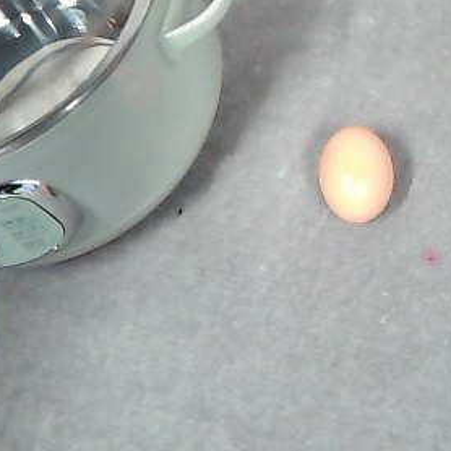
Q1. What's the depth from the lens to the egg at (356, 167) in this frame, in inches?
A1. About 16.1 in

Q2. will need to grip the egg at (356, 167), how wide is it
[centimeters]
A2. About 4.1 cm

